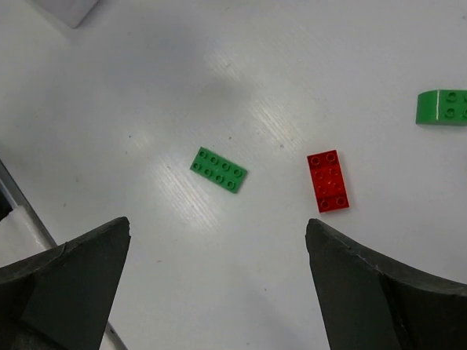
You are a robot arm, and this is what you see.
Out of the flat green eight-stud plate at (218, 169) and the thicker green brick at (446, 106), the TCP is closer to the flat green eight-stud plate.
From the hand's current position, the flat red eight-stud plate at (328, 180) is to the right.
For the fingertips to be even with the flat red eight-stud plate at (328, 180), the arm must advance 13.6 centimetres.
